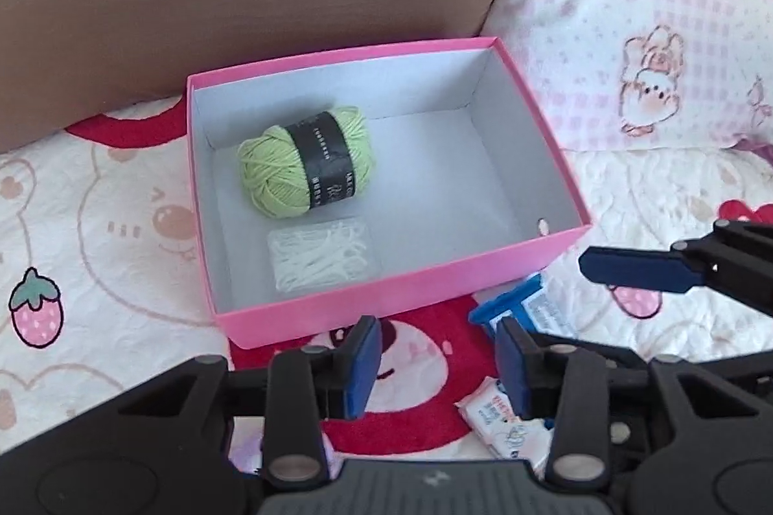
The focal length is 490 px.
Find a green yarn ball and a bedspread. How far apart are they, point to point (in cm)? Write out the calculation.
Green yarn ball: pixel (293, 161), depth ≈ 37.0 cm
Bedspread: pixel (42, 235), depth ≈ 35.0 cm
Offset in the image plane ≈ 27.1 cm
Depth offset = 37.0 − 35.0 = 2.0 cm
Straight-line distance = √(offset in the image plane² + depth offset²) = √(27.1² + 2.0²) = 27.2 cm
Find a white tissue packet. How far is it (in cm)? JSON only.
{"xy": [497, 422], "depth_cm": 35.8}
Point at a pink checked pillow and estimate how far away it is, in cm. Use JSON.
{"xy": [675, 8], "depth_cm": 47.7}
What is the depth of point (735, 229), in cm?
18.4
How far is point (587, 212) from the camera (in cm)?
36.3
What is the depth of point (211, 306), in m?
0.270
